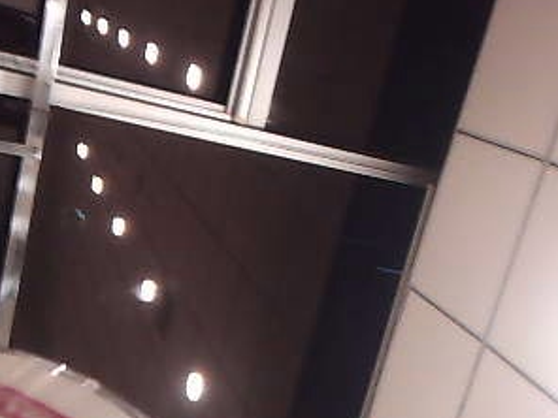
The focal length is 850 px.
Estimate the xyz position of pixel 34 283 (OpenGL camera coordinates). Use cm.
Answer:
(-83.5, -25.8, -298.4)

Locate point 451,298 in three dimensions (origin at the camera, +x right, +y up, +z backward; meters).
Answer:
(0.554, -0.286, -2.715)

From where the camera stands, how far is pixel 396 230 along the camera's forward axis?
320.5cm

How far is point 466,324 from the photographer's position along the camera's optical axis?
259.9 centimetres

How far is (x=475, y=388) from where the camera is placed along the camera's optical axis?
2.494 metres

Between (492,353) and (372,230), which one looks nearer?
(492,353)

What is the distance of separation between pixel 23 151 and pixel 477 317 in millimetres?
1524

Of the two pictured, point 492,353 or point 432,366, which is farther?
point 432,366

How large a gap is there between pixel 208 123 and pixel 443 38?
36.49 inches

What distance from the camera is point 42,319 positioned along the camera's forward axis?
302.5 cm

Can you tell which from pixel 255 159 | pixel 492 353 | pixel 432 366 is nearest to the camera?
pixel 492 353

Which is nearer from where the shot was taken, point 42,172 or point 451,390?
point 451,390

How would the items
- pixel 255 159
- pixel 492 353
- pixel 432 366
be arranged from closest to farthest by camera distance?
pixel 492 353 < pixel 432 366 < pixel 255 159

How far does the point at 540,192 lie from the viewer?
2394mm

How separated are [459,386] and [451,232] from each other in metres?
0.520

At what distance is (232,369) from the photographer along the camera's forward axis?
129.18 inches

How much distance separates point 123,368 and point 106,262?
1.365 ft

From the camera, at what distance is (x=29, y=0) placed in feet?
9.043

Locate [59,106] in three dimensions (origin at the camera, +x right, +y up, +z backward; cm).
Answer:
(-68.7, 31.8, -278.9)

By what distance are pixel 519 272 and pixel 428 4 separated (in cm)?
117.1

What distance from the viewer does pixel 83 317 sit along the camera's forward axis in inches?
120.65

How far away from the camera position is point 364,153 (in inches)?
126.42

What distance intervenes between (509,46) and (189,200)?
47.01 inches
